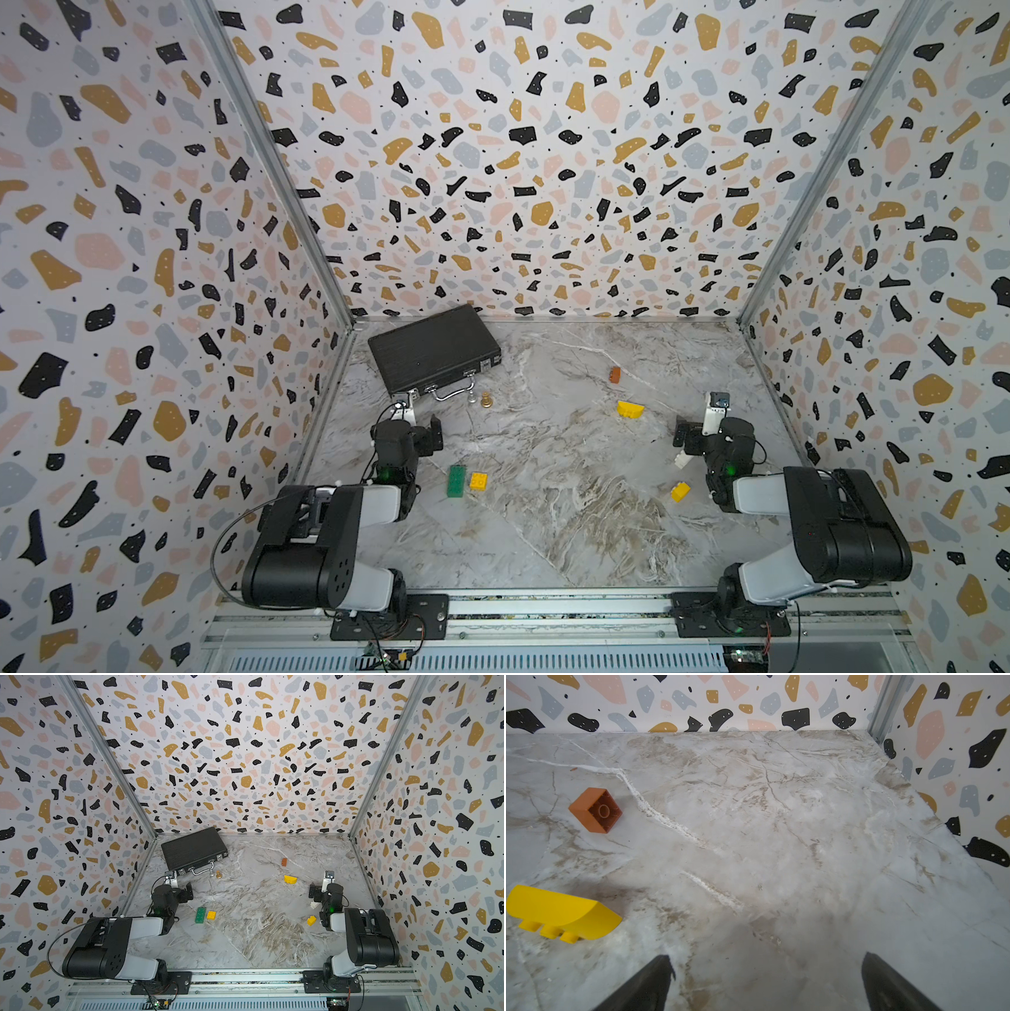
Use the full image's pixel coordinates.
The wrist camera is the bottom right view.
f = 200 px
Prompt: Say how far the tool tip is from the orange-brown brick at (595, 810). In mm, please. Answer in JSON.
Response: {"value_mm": 223}

